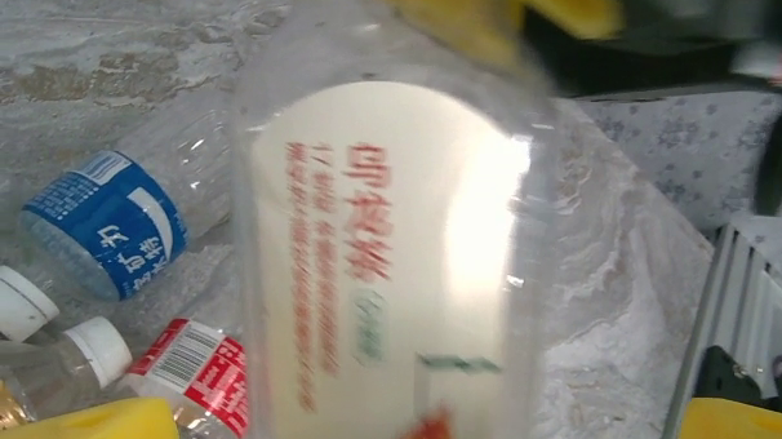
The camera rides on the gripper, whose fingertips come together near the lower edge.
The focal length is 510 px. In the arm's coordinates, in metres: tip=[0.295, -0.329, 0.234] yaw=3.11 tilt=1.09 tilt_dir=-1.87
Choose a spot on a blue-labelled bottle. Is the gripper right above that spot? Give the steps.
Blue-labelled bottle: pixel (110, 230)
Where the gripper would land: (426, 427)
Error right in the picture: about -0.086 m
Error up in the picture: about 0.105 m
Picture right, in the arm's axes = (cos(yaw), sin(yaw)) = (cos(3.11), sin(3.11)) = (-1.000, 0.032)
Picture up, in the arm's axes = (-sin(yaw), cos(yaw)) = (-0.032, -1.000)
Move = error right * picture right + error up * picture up = -0.086 * (-1.000, 0.032) + 0.105 * (-0.032, -1.000) = (0.083, -0.108) m
New position = tip + move = (0.295, -0.329) + (0.083, -0.108) = (0.378, -0.437) m
Distance to move = sqrt(0.083^2 + (-0.108)^2) = 0.136 m
Lined up (within 0.02 m)? 0.136 >= 0.02, so no
